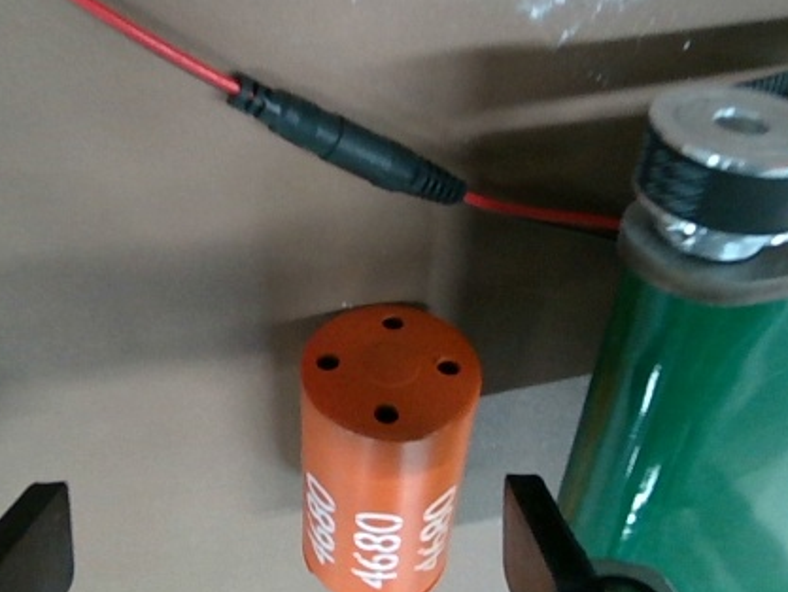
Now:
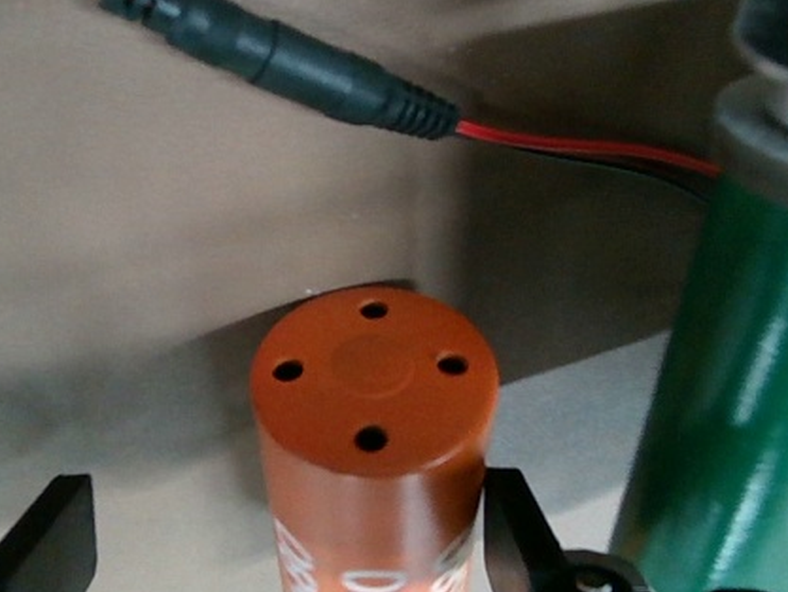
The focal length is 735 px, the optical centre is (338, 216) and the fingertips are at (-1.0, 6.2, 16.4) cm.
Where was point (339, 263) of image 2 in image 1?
[370, 285]
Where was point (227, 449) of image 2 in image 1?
[272, 419]
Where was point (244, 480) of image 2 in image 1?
[281, 446]
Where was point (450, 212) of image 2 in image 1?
[456, 256]
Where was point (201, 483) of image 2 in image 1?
[247, 444]
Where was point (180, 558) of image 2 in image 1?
[221, 505]
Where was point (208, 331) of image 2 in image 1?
[269, 328]
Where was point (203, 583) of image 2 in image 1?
[237, 528]
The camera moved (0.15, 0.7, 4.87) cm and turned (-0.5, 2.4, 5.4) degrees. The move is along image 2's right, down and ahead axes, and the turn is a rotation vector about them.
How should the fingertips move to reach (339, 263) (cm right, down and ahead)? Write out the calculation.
In image 1: (370, 285)
Lens distortion: small
Corrected for the turn = (370, 285) rotated by (0.5, -2.4, -5.4) degrees = (345, 277)
Disparity in y = 277 - 263 = 14 px
Pixels from centre = 277 - 216 = 61 px
Depth = (focal length × move down - pixels from centre × move ahead) / disparity = (735 × 0.7 - 61 × 4.87) / 14 = (514.5 - 297.07) / 14 = 217.43 / 14 = 15.5 cm
Right of the camera = (x - centre x) × depth / focal length = (339 - 338) × 15.5 / 735 = 0.0 cm
Down from the camera = (y - centre y) × depth / focal length = (263 - 216) × 15.5 / 735 = 1.0 cm
From the fingertips = (right, down, depth) - fingertips = (0.0, 1.0, 15.5) - (-1.0, 6.2, 16.4) = (1.0, -5.2, -0.9) cm
Is that point where the fingertips would close? no
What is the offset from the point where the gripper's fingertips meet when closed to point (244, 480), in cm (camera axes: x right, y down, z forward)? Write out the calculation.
In image 1: (281, 446)
Lens distortion: small
Corrected for the turn = (281, 446) rotated by (0.5, -2.4, -5.4) degrees = (272, 446)
Disparity in y = 446 - 480 = -34 px
Pixels from centre = 446 - 216 = 230 px
Depth = (focal length × move down - pixels from centre × move ahead) / disparity = (735 × 0.7 - 230 × 4.87) / (-34) = (514.5 - 1120.1) / (-34) = -605.6 / (-34) = 17.8 cm
Right of the camera = (x - centre x) × depth / focal length = (244 - 338) × 17.8 / 735 = -2.3 cm
Down from the camera = (y - centre y) × depth / focal length = (480 - 216) × 17.8 / 735 = 6.4 cm
From the fingertips = (right, down, depth) - fingertips = (-2.3, 6.4, 17.8) - (-1.0, 6.2, 16.4) = (-1.3, 0.2, 1.4) cm
Is that point where the fingertips would close? maybe
